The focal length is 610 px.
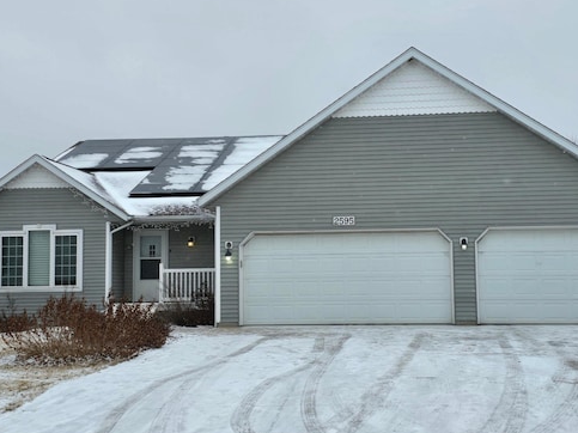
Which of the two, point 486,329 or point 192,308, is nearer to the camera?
point 486,329

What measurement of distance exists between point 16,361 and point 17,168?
805 centimetres

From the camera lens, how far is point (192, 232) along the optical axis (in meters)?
17.5

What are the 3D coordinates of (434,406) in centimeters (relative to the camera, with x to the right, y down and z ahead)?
(156, 203, 641)

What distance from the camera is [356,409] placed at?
6.40 meters

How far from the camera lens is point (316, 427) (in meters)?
5.88

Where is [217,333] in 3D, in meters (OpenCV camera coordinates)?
(-1.54, 2.50, 13.07)

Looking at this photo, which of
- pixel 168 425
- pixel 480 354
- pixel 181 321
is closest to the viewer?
pixel 168 425

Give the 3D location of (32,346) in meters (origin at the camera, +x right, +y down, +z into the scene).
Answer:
(-4.06, 2.06, 9.78)

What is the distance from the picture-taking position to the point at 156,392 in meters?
7.42

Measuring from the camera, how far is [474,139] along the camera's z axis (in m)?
13.8

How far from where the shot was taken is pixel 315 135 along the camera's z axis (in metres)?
14.4

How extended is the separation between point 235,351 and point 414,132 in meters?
6.85

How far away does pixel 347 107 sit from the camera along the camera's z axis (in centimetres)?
1433

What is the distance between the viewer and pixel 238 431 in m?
5.87

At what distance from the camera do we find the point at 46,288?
16.2 m

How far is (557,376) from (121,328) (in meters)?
6.81

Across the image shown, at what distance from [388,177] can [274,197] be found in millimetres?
2704

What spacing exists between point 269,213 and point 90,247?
5239 millimetres

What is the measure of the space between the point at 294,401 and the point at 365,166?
8.16 metres

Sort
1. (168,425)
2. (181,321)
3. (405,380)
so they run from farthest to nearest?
(181,321)
(405,380)
(168,425)

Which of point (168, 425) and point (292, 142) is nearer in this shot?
point (168, 425)

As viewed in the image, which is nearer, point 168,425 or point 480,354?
point 168,425
